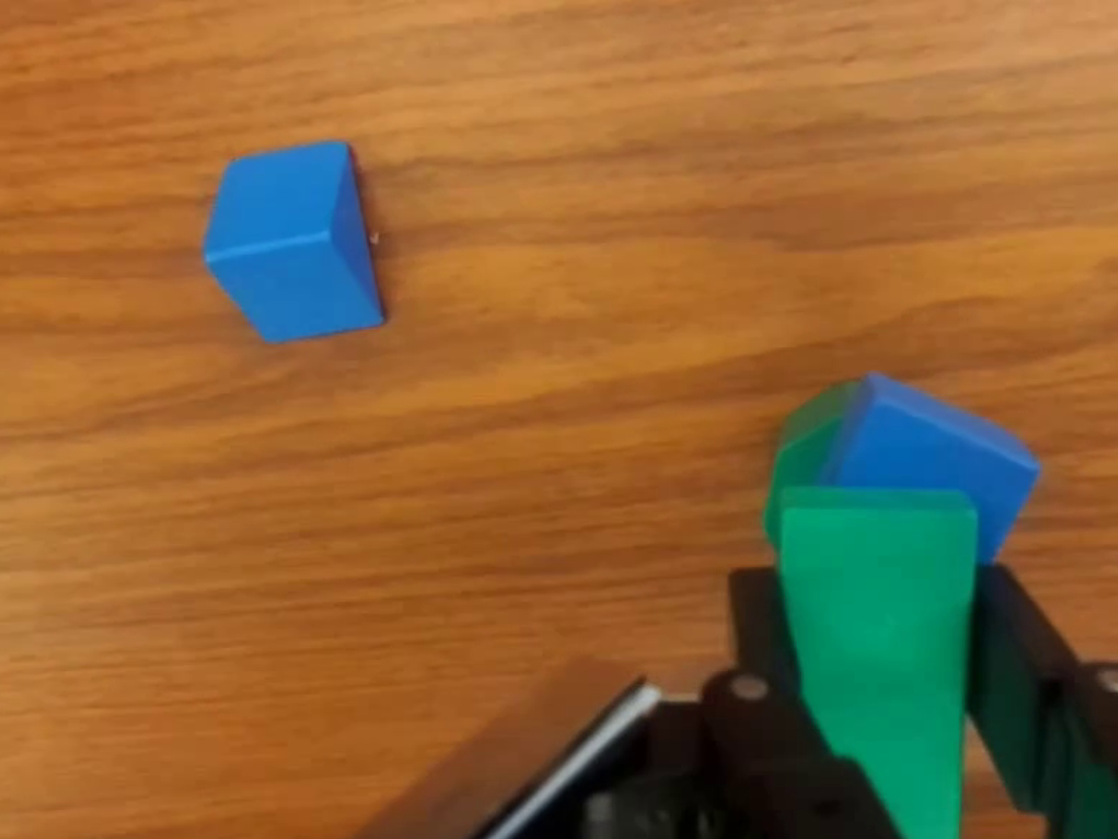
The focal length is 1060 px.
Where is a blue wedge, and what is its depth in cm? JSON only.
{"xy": [295, 245], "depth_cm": 22.1}
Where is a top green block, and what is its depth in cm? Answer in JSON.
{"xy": [885, 650], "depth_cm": 15.9}
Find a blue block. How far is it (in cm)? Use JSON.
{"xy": [932, 457], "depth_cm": 17.5}
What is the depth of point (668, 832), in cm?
11.9
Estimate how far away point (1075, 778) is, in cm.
12.2
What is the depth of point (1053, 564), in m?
0.244
